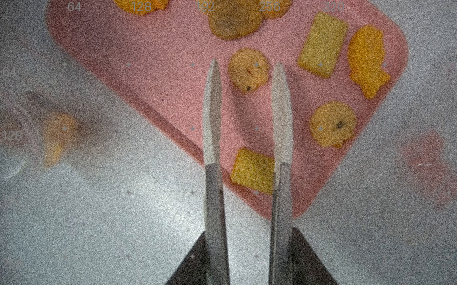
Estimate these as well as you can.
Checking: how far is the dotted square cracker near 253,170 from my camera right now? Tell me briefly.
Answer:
It's about 15.4 cm away.
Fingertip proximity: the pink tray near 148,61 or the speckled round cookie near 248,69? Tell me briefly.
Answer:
The speckled round cookie is the closer one.
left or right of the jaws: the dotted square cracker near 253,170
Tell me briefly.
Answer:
Should be right.
